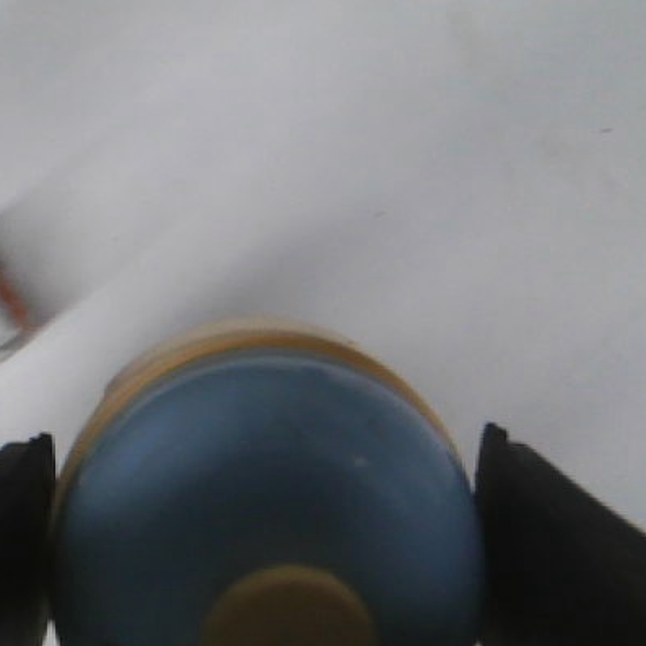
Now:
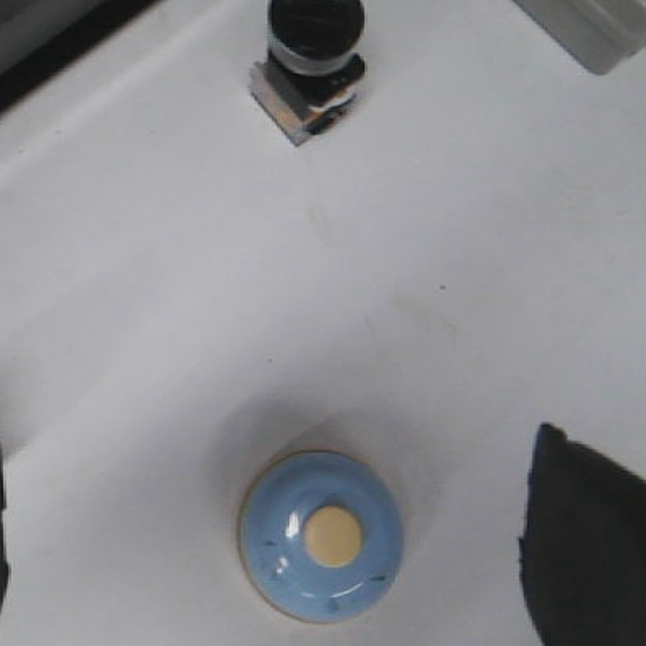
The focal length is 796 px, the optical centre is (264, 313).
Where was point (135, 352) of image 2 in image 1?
[213, 196]
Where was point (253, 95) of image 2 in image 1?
out of view
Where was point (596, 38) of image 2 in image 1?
out of view
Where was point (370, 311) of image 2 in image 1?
[510, 158]
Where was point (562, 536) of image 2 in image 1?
on the gripper
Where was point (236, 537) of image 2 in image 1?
hidden
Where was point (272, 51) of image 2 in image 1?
out of view
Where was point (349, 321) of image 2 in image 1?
[482, 169]
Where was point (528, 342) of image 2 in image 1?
out of view
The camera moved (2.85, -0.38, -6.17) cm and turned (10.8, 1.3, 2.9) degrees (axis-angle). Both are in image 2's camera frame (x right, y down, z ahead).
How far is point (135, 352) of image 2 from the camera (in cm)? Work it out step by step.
Match in image 1: (213, 196)
Lens distortion: small
Corrected for the turn = (213, 196) rotated by (-10.8, -1.3, -2.9) degrees = (193, 350)
Disparity in x = 193 - 135 = 58 px
Pixels from centre = 193 - 264 = -71 px
Depth = (focal length * move right - pixels from centre * move ahead) / disparity = (796 * 2.85 - (-71) * (-6.17)) / 58 = (2268.6 - 438.07) / 58 = 1830.53 / 58 = 31.6 cm
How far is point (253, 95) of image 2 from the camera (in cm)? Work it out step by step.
Match in image 1: out of view, so can't triangulate
Depth by eye: about 34.5 cm
